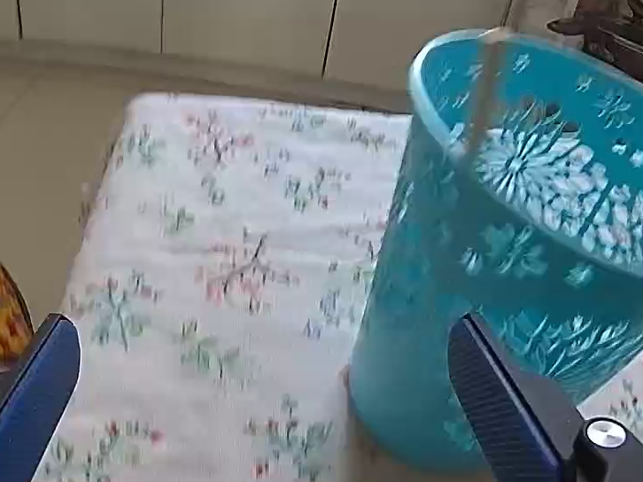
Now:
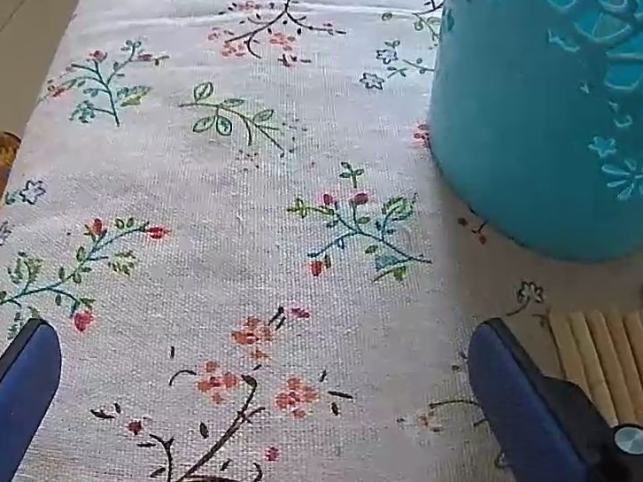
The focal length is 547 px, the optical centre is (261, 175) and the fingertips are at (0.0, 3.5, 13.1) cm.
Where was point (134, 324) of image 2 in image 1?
out of view
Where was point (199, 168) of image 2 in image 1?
[184, 392]
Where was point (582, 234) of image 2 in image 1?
[443, 456]
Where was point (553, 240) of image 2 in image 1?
[423, 458]
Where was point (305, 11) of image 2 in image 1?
[270, 258]
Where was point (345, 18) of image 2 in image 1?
[301, 267]
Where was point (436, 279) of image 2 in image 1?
out of view
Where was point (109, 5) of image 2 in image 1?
[118, 232]
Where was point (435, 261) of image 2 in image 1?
[338, 471]
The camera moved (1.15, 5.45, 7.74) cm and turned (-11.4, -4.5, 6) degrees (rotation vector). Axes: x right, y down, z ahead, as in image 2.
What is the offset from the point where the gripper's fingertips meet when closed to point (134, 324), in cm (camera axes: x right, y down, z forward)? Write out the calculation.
In image 1: out of view, so can't triangulate
Depth by eye ≈ 13.8 cm
Right of the camera ≈ -3.4 cm
Down from the camera ≈ 3.9 cm
Offset = (right, down, depth) - fingertips = (-3.4, 3.9, 13.8) - (0.0, 3.5, 13.1) = (-3.4, 0.4, 0.7) cm
Would the fingertips close on that exact spot? maybe
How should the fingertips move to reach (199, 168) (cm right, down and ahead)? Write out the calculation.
In image 1: (184, 392)
Lens distortion: too large to triangulate
Depth by eye ≈ 17.2 cm
Right of the camera = (x - centre x) * depth / focal length = (199 - 261) * 17.2 / 547 = -1.9 cm
Down from the camera = (y - centre y) * depth / focal length = (168 - 175) * 17.2 / 547 = -0.2 cm
Offset = (right, down, depth) - fingertips = (-1.9, -0.2, 17.2) - (0.0, 3.5, 13.1) = (-1.9, -3.7, 4.1) cm
Would the fingertips close on that exact spot? no
